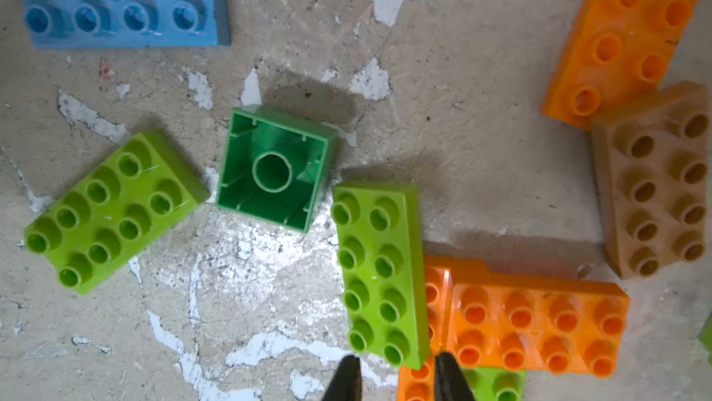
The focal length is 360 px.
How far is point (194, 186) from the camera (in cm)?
13.8
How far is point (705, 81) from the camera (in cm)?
13.1
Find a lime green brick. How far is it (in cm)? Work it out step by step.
Location: (130, 200)
Opposite edges: (51, 263), (182, 158)
Apparent size = √((182 - 51)² + (263 - 158)²) = 168 px
Physical size ≈ 6.5 cm
Distance from the camera = focal length × physical size / apparent size = 360 × 6.5 / 168 = 13.9 cm
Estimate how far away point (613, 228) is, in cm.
13.1
